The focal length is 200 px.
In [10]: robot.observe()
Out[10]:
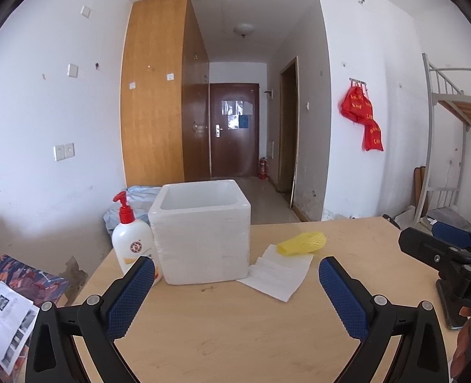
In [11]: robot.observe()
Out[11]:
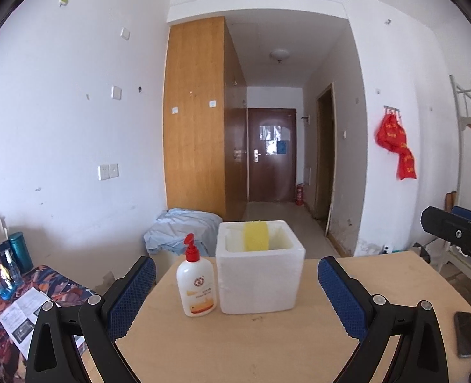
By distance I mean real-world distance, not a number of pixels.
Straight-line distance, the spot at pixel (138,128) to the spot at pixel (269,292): 1.42 metres.
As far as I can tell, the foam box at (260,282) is 0.35 metres from the camera.
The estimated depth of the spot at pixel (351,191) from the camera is 1.72 metres.
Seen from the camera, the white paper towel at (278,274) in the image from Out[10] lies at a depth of 0.37 metres.
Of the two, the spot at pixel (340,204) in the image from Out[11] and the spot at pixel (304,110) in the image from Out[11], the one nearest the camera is the spot at pixel (340,204) in the image from Out[11].
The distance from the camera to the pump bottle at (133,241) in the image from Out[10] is 0.29 metres.
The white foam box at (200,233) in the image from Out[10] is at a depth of 0.32 metres.
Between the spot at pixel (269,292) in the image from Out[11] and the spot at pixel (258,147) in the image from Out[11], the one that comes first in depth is the spot at pixel (269,292) in the image from Out[11].
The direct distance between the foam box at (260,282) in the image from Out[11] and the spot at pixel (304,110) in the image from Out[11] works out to 4.01 metres.
